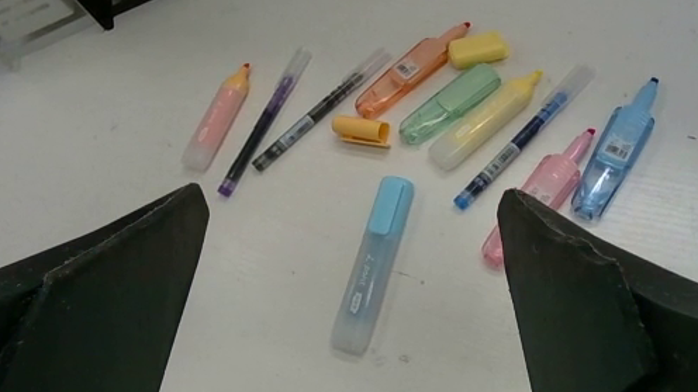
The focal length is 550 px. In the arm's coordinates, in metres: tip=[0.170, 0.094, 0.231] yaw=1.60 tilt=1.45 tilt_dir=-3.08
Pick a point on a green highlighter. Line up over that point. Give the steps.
Green highlighter: pixel (448, 104)
Going straight down, the gripper lands at: (455, 356)
Error right in the picture: about 0.008 m
Error up in the picture: about 0.173 m
Picture right, in the arm's axes = (cos(yaw), sin(yaw)) = (cos(1.60), sin(1.60)) = (-0.029, 1.000)
Picture up, in the arm's axes = (-sin(yaw), cos(yaw)) = (-1.000, -0.029)
Move = error right * picture right + error up * picture up = 0.008 * (-0.029, 1.000) + 0.173 * (-1.000, -0.029) = (-0.173, 0.003) m
Goal = tip + move = (0.170, 0.094) + (-0.173, 0.003) = (-0.003, 0.097) m
Length of the move = sqrt((-0.173)^2 + 0.003^2) = 0.173 m
Lined up before the move (within 0.02 m)? 0.173 >= 0.02, so no
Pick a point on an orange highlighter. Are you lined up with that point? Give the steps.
Orange highlighter: pixel (410, 75)
Going straight down, the gripper lands at: (455, 356)
Error right in the picture: about -0.019 m
Error up in the picture: about 0.204 m
Picture right, in the arm's axes = (cos(yaw), sin(yaw)) = (cos(1.60), sin(1.60)) = (-0.029, 1.000)
Picture up, in the arm's axes = (-sin(yaw), cos(yaw)) = (-1.000, -0.029)
Move = error right * picture right + error up * picture up = -0.019 * (-0.029, 1.000) + 0.204 * (-1.000, -0.029) = (-0.203, -0.025) m
Goal = tip + move = (0.170, 0.094) + (-0.203, -0.025) = (-0.033, 0.069) m
Length of the move = sqrt((-0.203)^2 + (-0.025)^2) = 0.205 m
Lined up (within 0.02 m)? 0.205 >= 0.02, so no
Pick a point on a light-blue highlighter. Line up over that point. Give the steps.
Light-blue highlighter: pixel (372, 265)
Going straight down, the gripper lands at: (455, 356)
Error right in the picture: about -0.048 m
Error up in the picture: about 0.056 m
Picture right, in the arm's axes = (cos(yaw), sin(yaw)) = (cos(1.60), sin(1.60)) = (-0.029, 1.000)
Picture up, in the arm's axes = (-sin(yaw), cos(yaw)) = (-1.000, -0.029)
Move = error right * picture right + error up * picture up = -0.048 * (-0.029, 1.000) + 0.056 * (-1.000, -0.029) = (-0.055, -0.050) m
Goal = tip + move = (0.170, 0.094) + (-0.055, -0.050) = (0.115, 0.044) m
Length of the move = sqrt((-0.055)^2 + (-0.050)^2) = 0.074 m
Lined up before the move (within 0.02 m)? 0.074 >= 0.02, so no
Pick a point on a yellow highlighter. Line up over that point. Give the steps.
Yellow highlighter: pixel (485, 121)
Going straight down, the gripper lands at: (455, 356)
Error right in the picture: about 0.035 m
Error up in the picture: about 0.154 m
Picture right, in the arm's axes = (cos(yaw), sin(yaw)) = (cos(1.60), sin(1.60)) = (-0.029, 1.000)
Picture up, in the arm's axes = (-sin(yaw), cos(yaw)) = (-1.000, -0.029)
Move = error right * picture right + error up * picture up = 0.035 * (-0.029, 1.000) + 0.154 * (-1.000, -0.029) = (-0.155, 0.031) m
Goal = tip + move = (0.170, 0.094) + (-0.155, 0.031) = (0.015, 0.125) m
Length of the move = sqrt((-0.155)^2 + 0.031^2) = 0.158 m
Lined up before the move (within 0.02 m)? 0.158 >= 0.02, so no
